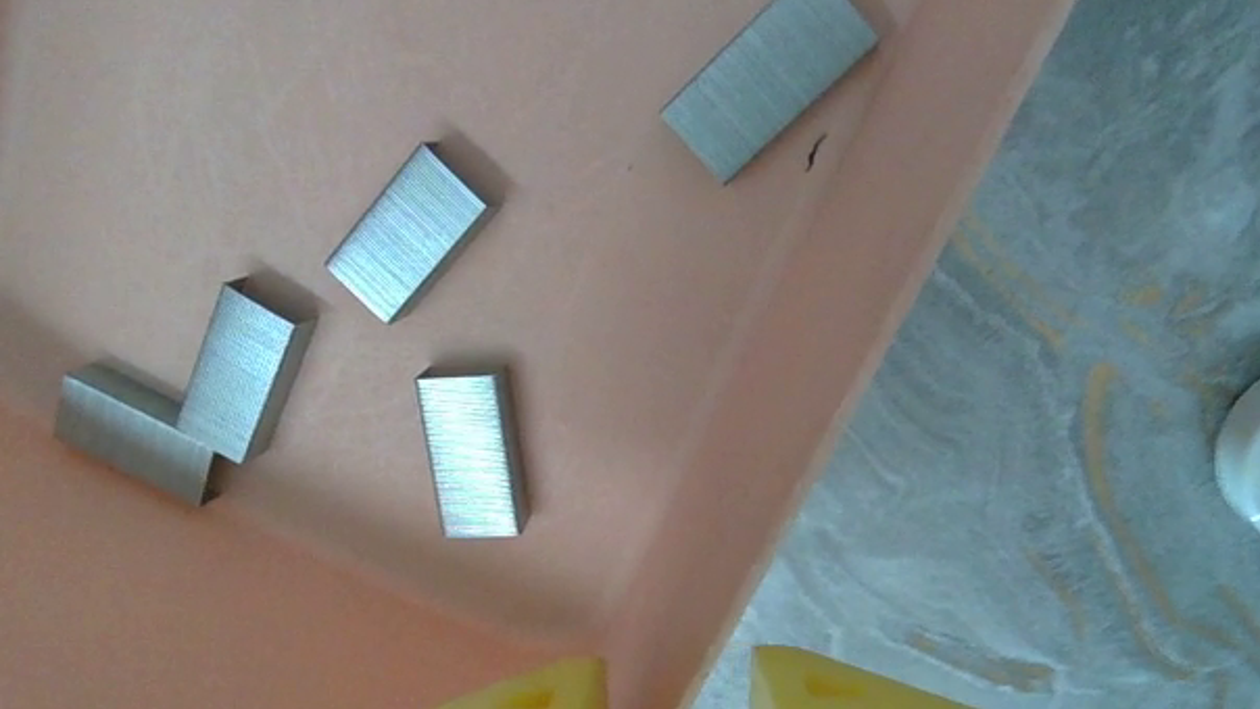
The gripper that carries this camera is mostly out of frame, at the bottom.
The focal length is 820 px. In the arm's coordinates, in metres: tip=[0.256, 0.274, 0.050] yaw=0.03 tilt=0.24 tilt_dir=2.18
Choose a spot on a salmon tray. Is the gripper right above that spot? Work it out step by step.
Salmon tray: pixel (793, 359)
Spot straight below the gripper: (679, 688)
Gap right in the picture ≈ 0.013 m
Gap up in the picture ≈ 0.037 m
Picture right, in the arm's axes = (cos(yaw), sin(yaw)) = (cos(0.03), sin(0.03)) = (1.000, 0.030)
Picture up, in the arm's axes = (-sin(yaw), cos(yaw)) = (-0.030, 1.000)
Move = gap right × picture right + gap up × picture up = 0.013 × (1.000, 0.030) + 0.037 × (-0.030, 1.000) = (0.012, 0.037) m
New position = tip + move = (0.256, 0.274) + (0.012, 0.037) = (0.268, 0.311) m
Length of the move = √(0.012² + 0.037²) = 0.039 m
Lined up (within 0.02 m)? 0.039 ≥ 0.02, so no
